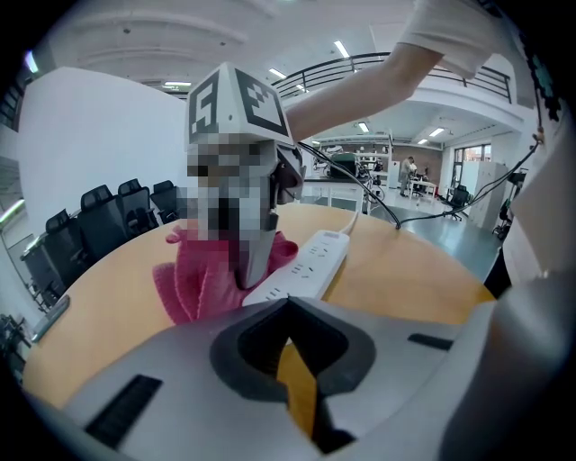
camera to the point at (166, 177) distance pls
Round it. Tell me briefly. 206 cm from the camera.
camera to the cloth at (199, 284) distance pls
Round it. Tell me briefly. 11 cm from the camera.
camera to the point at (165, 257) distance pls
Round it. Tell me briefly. 27 cm from the camera.
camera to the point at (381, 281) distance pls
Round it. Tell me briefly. 17 cm from the camera.
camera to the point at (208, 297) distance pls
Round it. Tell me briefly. 11 cm from the camera.
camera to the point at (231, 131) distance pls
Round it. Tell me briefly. 10 cm from the camera.
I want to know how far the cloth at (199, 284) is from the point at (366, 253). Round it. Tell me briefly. About 26 cm.
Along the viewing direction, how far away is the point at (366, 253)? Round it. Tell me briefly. It's 23 cm away.
